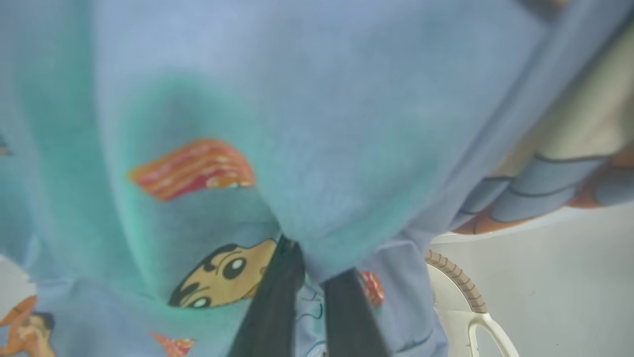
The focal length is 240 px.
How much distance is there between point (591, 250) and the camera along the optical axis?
0.434 m

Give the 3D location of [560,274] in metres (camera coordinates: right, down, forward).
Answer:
(0.414, 0.173, 0.398)

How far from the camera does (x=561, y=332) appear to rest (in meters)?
0.356

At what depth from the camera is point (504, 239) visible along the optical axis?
1.311 feet

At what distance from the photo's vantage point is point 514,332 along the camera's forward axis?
34.0 cm

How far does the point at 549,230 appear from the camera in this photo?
0.428 metres

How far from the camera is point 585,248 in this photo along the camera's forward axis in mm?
432

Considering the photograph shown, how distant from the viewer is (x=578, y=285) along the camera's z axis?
1.304 feet

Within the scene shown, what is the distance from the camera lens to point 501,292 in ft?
1.183

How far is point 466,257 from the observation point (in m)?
0.370

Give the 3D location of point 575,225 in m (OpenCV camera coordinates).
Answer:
(0.495, 0.100, 0.449)

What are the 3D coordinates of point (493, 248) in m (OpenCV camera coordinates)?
(0.282, 0.121, 0.387)
